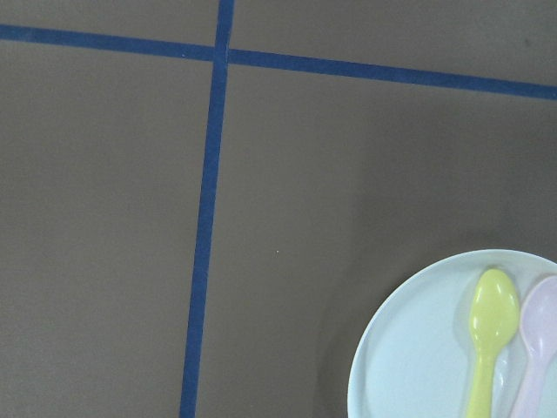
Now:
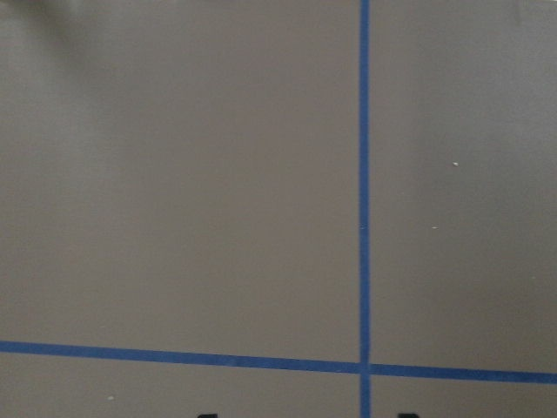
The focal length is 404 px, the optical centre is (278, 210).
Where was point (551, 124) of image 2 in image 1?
out of view
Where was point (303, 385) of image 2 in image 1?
[131, 72]
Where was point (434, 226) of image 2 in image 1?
out of view
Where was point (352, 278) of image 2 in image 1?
out of view
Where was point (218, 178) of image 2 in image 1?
out of view
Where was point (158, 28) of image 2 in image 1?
out of view
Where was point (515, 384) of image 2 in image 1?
[429, 88]
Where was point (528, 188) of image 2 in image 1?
out of view
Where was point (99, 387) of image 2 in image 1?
out of view
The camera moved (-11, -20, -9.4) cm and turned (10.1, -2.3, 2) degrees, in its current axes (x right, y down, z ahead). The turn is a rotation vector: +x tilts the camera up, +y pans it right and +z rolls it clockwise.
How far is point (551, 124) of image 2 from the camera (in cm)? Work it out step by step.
In image 1: out of view, so can't triangulate
Estimated depth ≈ 41.7 cm
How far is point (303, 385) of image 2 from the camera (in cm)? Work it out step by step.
In image 1: (131, 72)
Lens distortion: small
Corrected for the turn = (131, 72) rotated by (-10.1, 2.3, -2) degrees = (152, 154)
Parallax in y = 154 − 385 = -231 px
Pixels from centre = 154 − 210 = -56 px
Depth = (focal length × move down − pixels from centre × move ahead) / parallax = (404 × (-20) − (-56) × (-9.4)) / (-231) = (-8080 − 526.4) / (-231) = -8606.4 / (-231) = 37.3 cm
